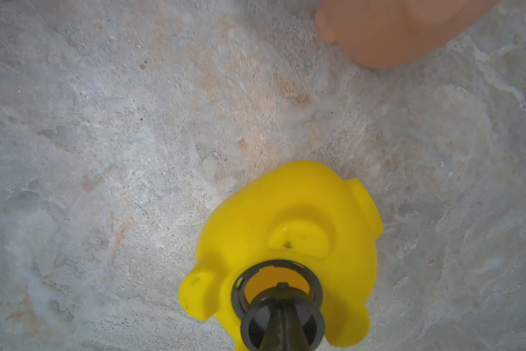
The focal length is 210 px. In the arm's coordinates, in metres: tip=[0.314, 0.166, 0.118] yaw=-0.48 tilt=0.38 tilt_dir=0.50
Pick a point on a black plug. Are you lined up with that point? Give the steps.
Black plug: at (251, 323)
Where the gripper would land: (258, 234)
Offset right in the image ≈ -0.015 m
Offset up in the image ≈ -0.002 m
Image right, in the arm's axes = (cos(yaw), sin(yaw)) = (cos(-0.48), sin(-0.48)) = (0.887, -0.462)
Image up, in the arm's axes = (-sin(yaw), cos(yaw)) = (0.462, 0.887)
Move = offset right * image right + offset up * image up = -0.015 * (0.887, -0.462) + (-0.002) * (0.462, 0.887) = (-0.014, 0.005) m
New position = tip + move = (0.314, 0.166) + (-0.014, 0.005) = (0.300, 0.171) m
Length of the move = sqrt((-0.014)^2 + 0.005^2) = 0.015 m
Lined up (within 0.02 m)? 0.015 < 0.02, so yes
